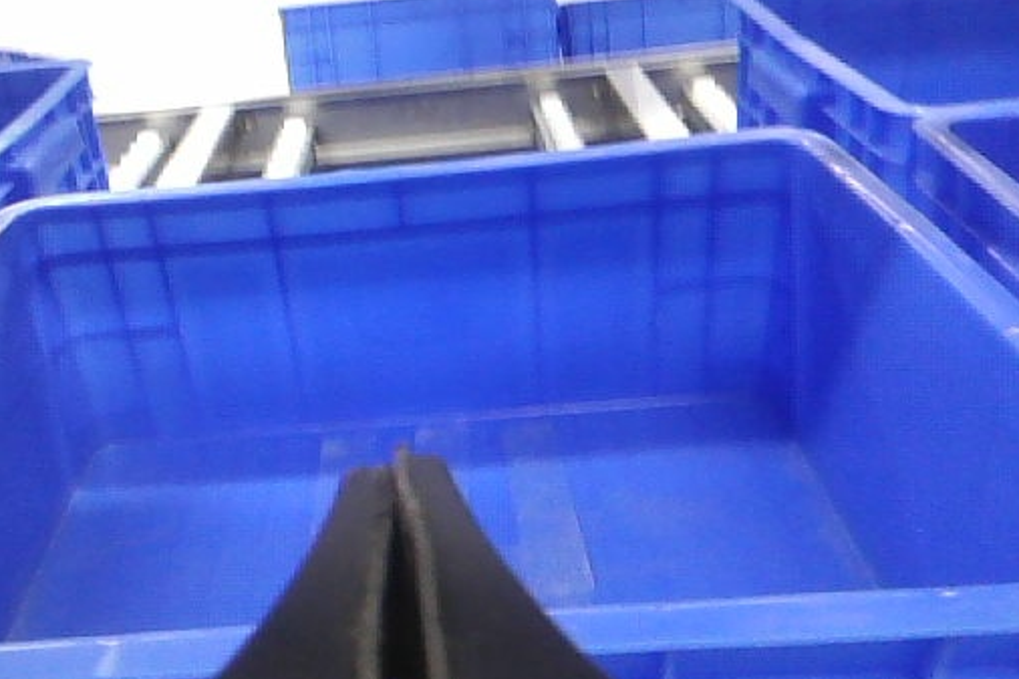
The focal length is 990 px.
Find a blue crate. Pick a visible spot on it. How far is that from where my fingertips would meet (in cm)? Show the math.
Where the fingertips would meet: at (401, 539), depth ≈ 11.7 cm
Blue crate: at (448, 33), depth ≈ 159.0 cm
Forward = object depth - fingertip depth = 159.0 - 11.7 = 147.3 cm
Right of the fingertips ≈ 11.2 cm
Down from the fingertips ≈ -40.6 cm
Total distance = sqrt(forward^2 + right^2 + down^2) = sqrt(147.3^2 + 11.2^2 + (-40.6)^2) = 153.2 cm
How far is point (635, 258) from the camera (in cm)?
53.6
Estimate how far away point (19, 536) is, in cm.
49.7
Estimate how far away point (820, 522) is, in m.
0.480
